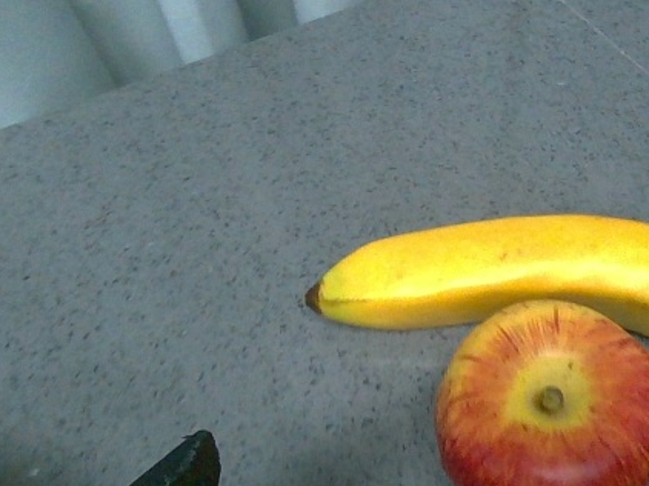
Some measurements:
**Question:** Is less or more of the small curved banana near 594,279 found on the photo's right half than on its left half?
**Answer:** more

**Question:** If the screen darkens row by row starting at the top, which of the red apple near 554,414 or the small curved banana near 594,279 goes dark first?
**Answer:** the small curved banana

